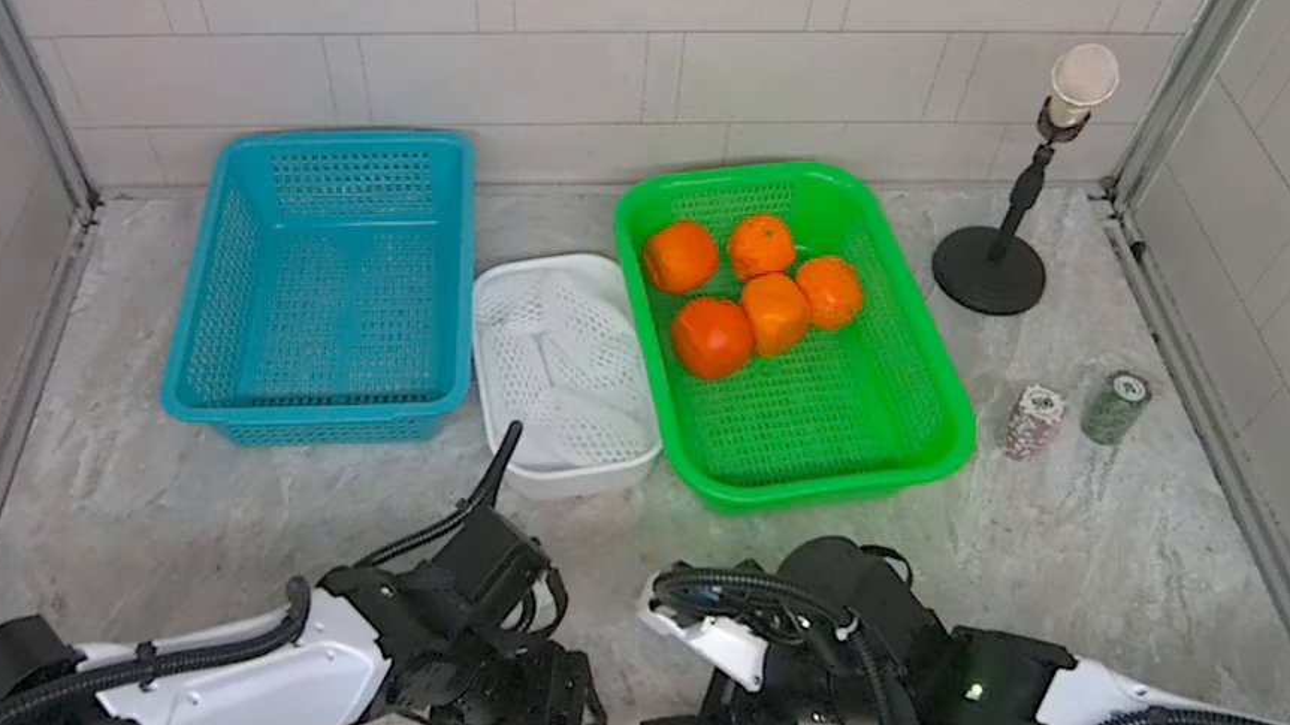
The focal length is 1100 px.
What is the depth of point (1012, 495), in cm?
98.2
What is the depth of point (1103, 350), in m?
1.09
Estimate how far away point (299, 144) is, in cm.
111.6
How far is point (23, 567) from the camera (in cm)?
93.0
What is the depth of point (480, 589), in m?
0.69
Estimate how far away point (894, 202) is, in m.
1.22
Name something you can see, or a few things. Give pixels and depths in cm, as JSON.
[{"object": "netted orange front corner", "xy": [831, 292], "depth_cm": 105.7}, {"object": "white plastic tub", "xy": [559, 337], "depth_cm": 100.4}, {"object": "black stand with bulb", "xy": [994, 272], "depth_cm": 114.0}, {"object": "teal plastic basket", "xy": [328, 296], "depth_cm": 112.5}, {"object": "green plastic basket", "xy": [795, 355], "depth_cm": 107.6}]
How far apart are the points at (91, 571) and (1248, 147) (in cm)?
112.0
